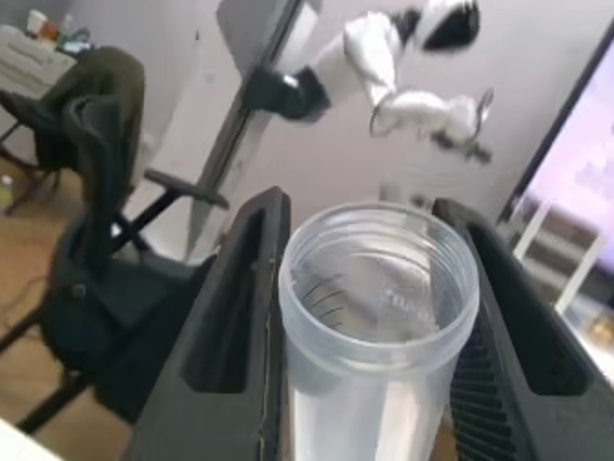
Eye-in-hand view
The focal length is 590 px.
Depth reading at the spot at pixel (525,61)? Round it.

Estimated at 283 centimetres.

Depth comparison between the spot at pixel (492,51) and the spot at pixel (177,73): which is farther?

My answer is the spot at pixel (177,73).

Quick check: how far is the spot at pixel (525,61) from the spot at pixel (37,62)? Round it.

~238 centimetres

